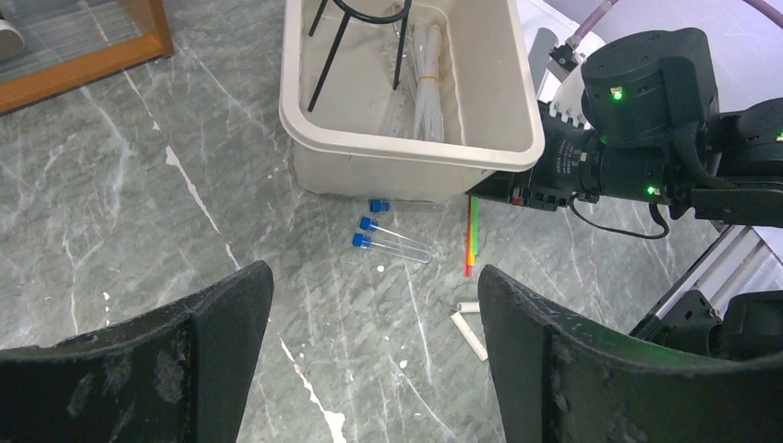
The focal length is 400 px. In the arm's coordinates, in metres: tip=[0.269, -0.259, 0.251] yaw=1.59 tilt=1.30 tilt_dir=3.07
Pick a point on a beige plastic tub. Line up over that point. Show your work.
Beige plastic tub: pixel (490, 89)
Spot straight below the gripper: (302, 340)
Error right in the image ≈ 0.153 m
Error up in the image ≈ 0.240 m
Image right, in the arm's axes = (cos(yaw), sin(yaw)) = (cos(1.59), sin(1.59)) = (-0.019, 1.000)
Image up, in the arm's axes = (-sin(yaw), cos(yaw)) = (-1.000, -0.019)
Move = error right × image right + error up × image up = 0.153 × (-0.019, 1.000) + 0.240 × (-1.000, -0.019) = (-0.243, 0.148) m
New position = tip + move = (0.269, -0.259) + (-0.243, 0.148) = (0.026, -0.111) m
Length of the move = √((-0.243)² + 0.148²) = 0.285 m
Lined up already (within 0.02 m)? 0.285 ≥ 0.02, so no
